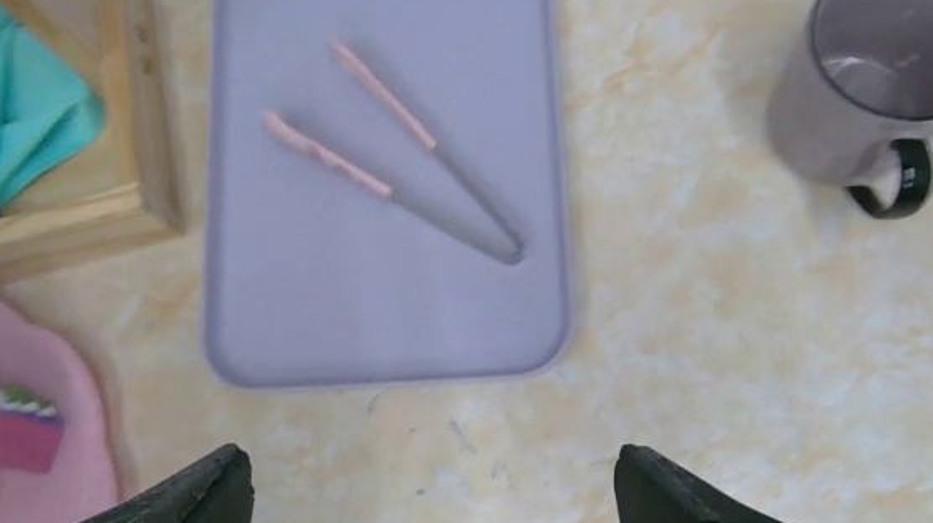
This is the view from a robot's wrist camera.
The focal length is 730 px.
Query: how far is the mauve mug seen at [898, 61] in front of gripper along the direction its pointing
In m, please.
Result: 0.298 meters
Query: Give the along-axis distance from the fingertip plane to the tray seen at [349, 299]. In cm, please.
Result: 22.8 centimeters
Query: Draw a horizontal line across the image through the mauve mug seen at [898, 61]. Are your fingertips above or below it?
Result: Below
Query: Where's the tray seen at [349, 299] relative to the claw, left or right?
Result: Left
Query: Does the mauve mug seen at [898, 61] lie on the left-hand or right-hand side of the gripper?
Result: Right
